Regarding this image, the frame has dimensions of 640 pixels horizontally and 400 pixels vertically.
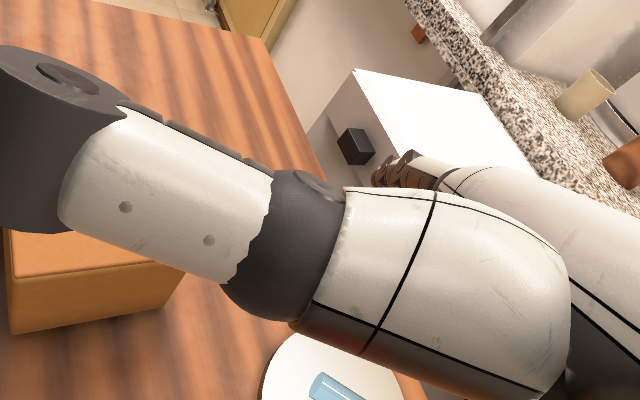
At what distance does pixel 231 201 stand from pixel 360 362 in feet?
1.43

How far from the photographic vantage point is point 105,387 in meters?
0.35

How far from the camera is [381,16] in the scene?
134.5 cm

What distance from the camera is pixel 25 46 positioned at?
0.50 meters

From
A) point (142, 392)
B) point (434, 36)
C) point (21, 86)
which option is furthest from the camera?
point (434, 36)

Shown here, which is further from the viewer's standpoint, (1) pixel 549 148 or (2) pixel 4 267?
(1) pixel 549 148

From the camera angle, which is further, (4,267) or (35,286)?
(4,267)

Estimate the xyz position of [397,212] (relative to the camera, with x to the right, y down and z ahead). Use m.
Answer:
(0.015, 0.002, 0.086)

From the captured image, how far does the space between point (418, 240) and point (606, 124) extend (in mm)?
1286

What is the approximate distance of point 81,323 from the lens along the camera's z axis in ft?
1.20

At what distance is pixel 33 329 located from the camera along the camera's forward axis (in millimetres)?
338

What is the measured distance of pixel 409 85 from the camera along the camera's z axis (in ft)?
2.63

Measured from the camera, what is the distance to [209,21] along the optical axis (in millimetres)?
2097

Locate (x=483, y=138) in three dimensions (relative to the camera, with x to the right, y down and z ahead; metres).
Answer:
(0.318, -0.120, 0.835)

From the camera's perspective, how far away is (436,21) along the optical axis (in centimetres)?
105.5

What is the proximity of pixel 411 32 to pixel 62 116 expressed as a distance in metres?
1.29

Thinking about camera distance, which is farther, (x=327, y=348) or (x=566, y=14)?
(x=566, y=14)

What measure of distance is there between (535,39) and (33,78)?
3.652ft

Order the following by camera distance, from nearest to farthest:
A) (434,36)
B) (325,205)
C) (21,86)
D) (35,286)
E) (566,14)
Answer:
(21,86), (325,205), (35,286), (566,14), (434,36)

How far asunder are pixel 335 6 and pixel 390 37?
0.31 meters

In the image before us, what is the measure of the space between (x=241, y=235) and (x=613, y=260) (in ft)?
0.24

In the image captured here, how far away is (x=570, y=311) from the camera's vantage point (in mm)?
85

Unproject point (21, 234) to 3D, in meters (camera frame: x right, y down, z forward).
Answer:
(-0.197, 0.023, 0.283)
